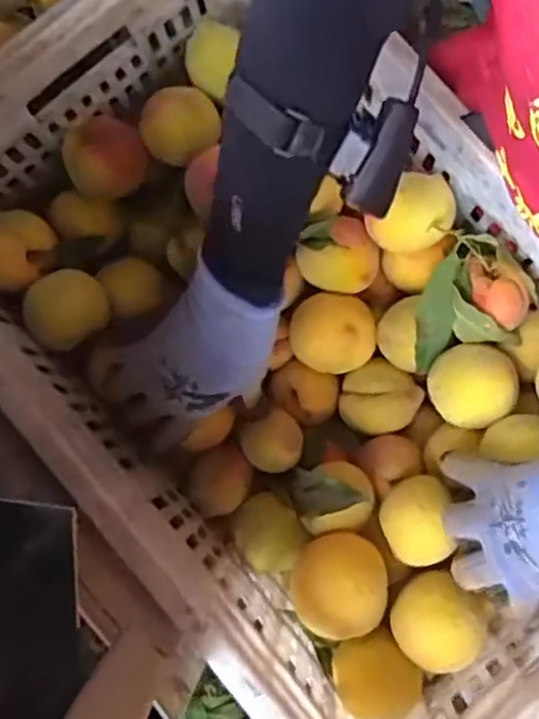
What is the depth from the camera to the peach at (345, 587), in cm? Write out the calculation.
Edge pixels: (338, 532), (338, 642)
Real span across the view: about 8.0 cm
Span in pixels = 642 - 532 = 110 px
Focal length: about 700 px
Depth = focal length * real span / span in pixels = 700 * 8.0 / 110 = 50.9 cm
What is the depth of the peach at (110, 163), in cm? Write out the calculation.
Edge pixels: (62, 158), (149, 158)
Real span across the view: about 7.0 cm
Span in pixels = 149 - 62 = 87 px
Depth = focal length * real span / span in pixels = 700 * 7.0 / 87 = 56.3 cm
